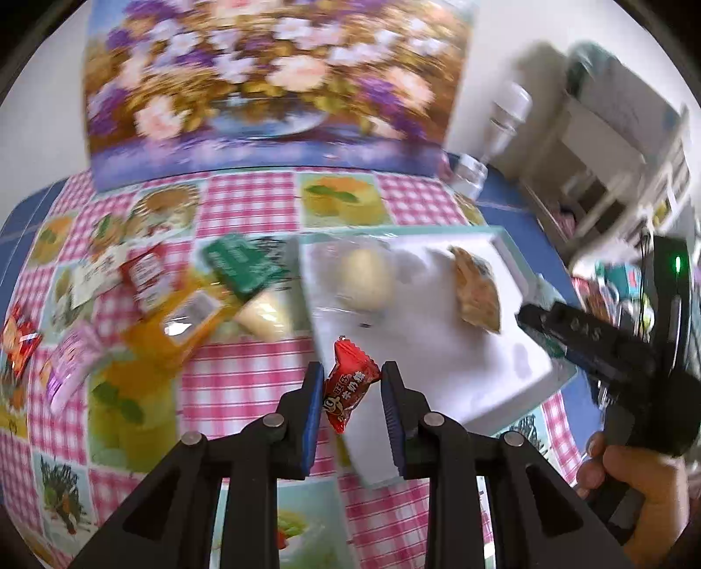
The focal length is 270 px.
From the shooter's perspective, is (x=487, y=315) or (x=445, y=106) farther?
(x=445, y=106)

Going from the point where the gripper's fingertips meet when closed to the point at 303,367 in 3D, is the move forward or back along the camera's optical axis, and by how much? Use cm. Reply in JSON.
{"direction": "forward", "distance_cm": 9.0}

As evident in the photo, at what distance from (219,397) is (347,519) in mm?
144

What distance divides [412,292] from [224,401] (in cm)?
20.8

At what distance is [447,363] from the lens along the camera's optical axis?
0.798ft

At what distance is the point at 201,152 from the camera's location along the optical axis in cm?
29.6

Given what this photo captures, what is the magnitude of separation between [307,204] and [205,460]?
0.307 meters

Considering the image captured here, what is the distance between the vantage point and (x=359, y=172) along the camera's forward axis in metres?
0.373

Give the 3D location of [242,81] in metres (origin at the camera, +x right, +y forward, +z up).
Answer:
(-0.138, 0.241, 0.284)

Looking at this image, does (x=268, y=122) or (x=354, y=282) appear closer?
(x=354, y=282)

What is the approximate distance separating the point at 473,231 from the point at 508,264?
0.073 meters

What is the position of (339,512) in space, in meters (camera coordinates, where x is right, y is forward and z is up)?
(-0.008, 0.162, -0.165)

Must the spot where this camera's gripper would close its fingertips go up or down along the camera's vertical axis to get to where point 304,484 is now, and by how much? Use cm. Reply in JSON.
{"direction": "down", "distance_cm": 10.8}

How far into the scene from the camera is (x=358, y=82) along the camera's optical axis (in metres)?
0.275

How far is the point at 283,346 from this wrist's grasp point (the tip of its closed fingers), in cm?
11.1

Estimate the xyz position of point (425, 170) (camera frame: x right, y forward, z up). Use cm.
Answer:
(12.5, 39.5, 21.5)

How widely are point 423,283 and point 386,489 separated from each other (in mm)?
209

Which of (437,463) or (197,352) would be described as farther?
(197,352)

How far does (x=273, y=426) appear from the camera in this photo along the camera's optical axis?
0.243 ft

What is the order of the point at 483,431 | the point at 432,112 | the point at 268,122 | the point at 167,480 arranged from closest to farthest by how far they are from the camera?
1. the point at 167,480
2. the point at 483,431
3. the point at 268,122
4. the point at 432,112

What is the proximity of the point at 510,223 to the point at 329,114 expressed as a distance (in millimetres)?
346

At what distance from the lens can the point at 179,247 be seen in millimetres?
252

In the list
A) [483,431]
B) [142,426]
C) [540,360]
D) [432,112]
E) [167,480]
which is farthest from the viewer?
[432,112]

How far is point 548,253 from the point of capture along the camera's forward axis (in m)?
0.387

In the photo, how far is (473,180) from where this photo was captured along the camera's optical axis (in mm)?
377

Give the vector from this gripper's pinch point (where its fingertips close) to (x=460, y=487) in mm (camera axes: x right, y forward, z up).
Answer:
(26, -83, -9)

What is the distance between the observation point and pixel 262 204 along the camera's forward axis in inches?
11.97
